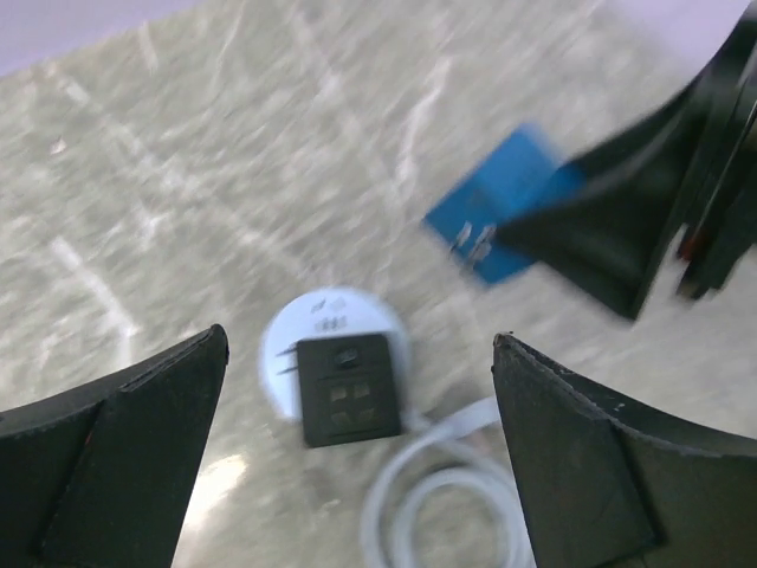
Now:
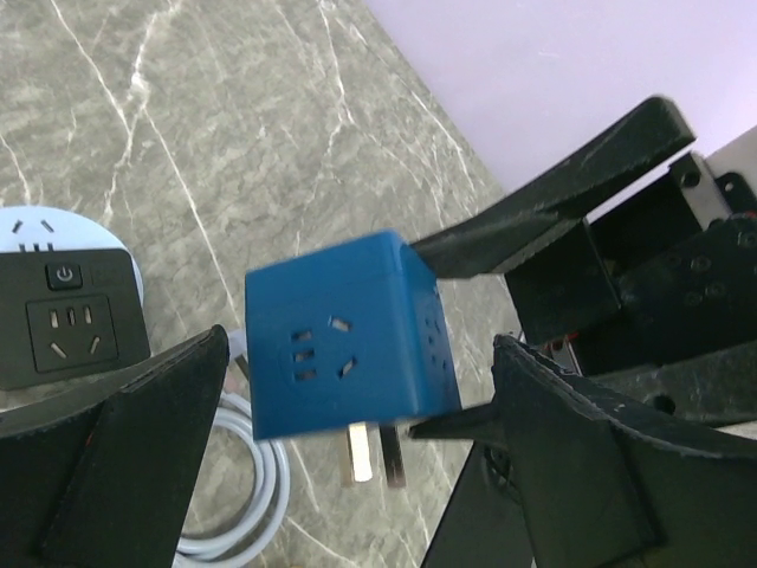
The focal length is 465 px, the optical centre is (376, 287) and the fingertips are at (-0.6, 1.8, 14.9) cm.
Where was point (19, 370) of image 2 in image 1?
[315, 434]
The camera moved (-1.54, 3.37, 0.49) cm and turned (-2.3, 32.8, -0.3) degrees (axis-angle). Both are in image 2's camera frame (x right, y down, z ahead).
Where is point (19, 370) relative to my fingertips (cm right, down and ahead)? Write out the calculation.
In image 1: (315, 434)
Lens distortion: small
Corrected for the turn = (315, 434) rotated by (2.3, -32.8, 0.3) degrees = (-15, 452)
Shift in y = 452 − 370 = 82 px
Pixels from centre = 452 − 287 = 165 px
Depth = (focal length × move down − pixels from centre × move ahead) / shift = (465 × 3.37 − 165 × 0.49) / 82 = (1567.05 − 80.85) / 82 = 1486.2 / 82 = 18.1 cm
Right of the camera ≈ -14.1 cm
Down from the camera ≈ 3.3 cm
From the fingertips = (right, down, depth) − fingertips = (-14.1, 3.3, 18.1) − (-0.6, 1.8, 14.9) = (-13.5, 1.5, 3.2) cm
Is that point where the fingertips would close? no
